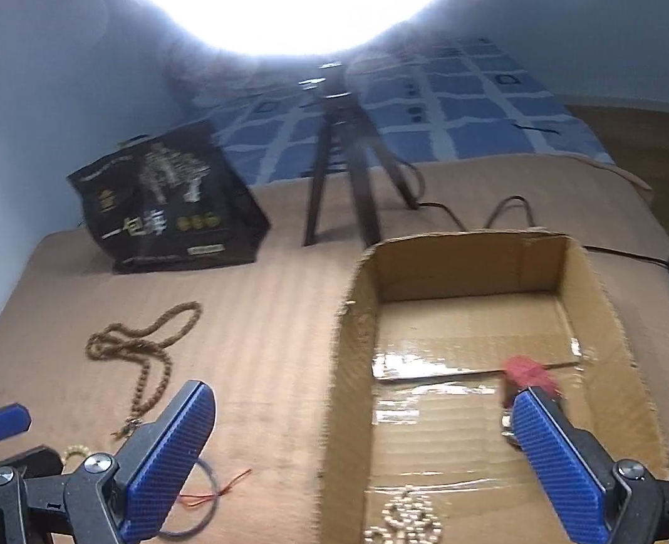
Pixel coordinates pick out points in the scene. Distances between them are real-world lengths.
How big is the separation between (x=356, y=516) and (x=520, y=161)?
453 mm

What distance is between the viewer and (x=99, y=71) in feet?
2.37

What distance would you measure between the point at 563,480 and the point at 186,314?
0.37m

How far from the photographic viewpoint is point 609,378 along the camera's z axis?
19.1 cm

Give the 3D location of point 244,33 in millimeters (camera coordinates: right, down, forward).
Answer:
(-73, -186, 254)

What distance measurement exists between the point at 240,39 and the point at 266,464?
0.32 meters

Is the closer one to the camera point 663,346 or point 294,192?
point 663,346

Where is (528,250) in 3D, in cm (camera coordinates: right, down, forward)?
(14.9, -1.7, 27.0)

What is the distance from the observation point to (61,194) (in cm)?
65.6

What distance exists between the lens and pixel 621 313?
0.26 m

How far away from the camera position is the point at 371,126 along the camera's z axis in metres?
0.33

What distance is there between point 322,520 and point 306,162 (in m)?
0.54

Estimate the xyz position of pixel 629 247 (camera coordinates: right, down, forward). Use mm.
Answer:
(298, -26, 306)

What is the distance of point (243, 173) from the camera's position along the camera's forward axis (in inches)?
24.39

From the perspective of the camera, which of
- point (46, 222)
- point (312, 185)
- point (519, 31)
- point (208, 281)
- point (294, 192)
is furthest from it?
point (519, 31)

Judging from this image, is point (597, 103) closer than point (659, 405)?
No

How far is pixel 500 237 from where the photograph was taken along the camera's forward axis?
0.27 metres

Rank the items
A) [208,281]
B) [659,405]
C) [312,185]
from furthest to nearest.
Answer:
[208,281] > [312,185] > [659,405]

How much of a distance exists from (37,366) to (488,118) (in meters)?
0.79

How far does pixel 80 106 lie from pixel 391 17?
80.0 cm

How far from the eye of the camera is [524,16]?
44.58 inches

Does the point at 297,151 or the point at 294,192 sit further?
the point at 297,151

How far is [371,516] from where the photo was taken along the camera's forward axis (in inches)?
7.74
